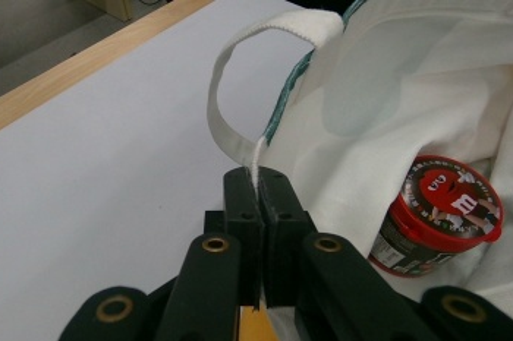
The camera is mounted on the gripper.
Q: Longest side of the cup — how long? Use cm.
A: I make the cup about 8.5 cm.
